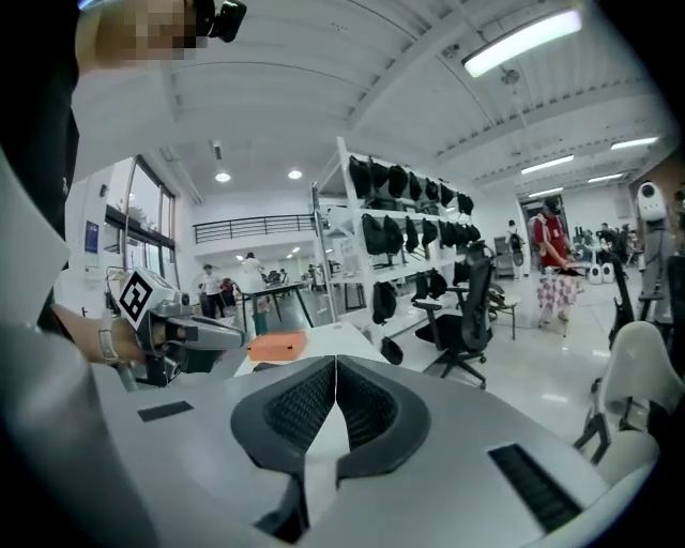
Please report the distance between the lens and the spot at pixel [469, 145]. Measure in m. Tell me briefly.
1.93 metres from the camera.
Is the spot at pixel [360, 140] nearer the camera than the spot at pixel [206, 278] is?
yes
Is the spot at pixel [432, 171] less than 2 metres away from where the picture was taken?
no
